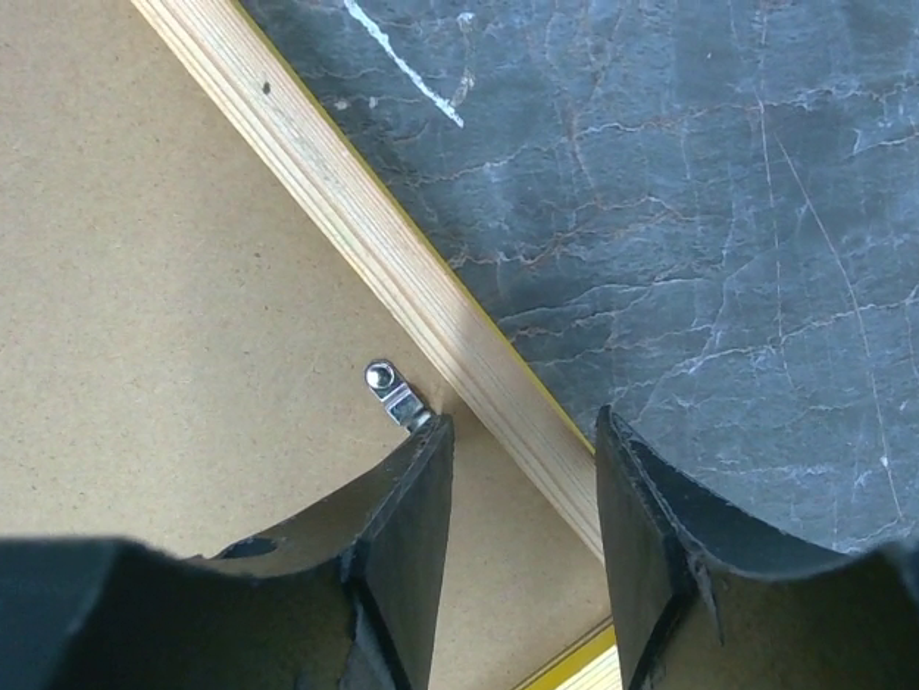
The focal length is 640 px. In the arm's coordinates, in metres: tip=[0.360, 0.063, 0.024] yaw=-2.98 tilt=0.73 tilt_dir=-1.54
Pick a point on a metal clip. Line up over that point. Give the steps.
Metal clip: pixel (409, 411)
Going straight down, the gripper lands at: (522, 426)
Error right in the image ~ -0.027 m
Error up in the image ~ 0.002 m
Image right, in the arm's axes = (cos(yaw), sin(yaw)) = (cos(-2.98), sin(-2.98)) = (-0.987, -0.161)
Image up, in the arm's axes = (-sin(yaw), cos(yaw)) = (0.161, -0.987)
Move = error right * image right + error up * image up = -0.027 * (-0.987, -0.161) + 0.002 * (0.161, -0.987) = (0.027, 0.002) m
Target = tip + move = (0.360, 0.063) + (0.027, 0.002) = (0.387, 0.065) m
Distance to move = sqrt(0.027**2 + 0.002**2) = 0.027 m
Lined up to begin with (within 0.02 m)? 0.027 >= 0.02, so no
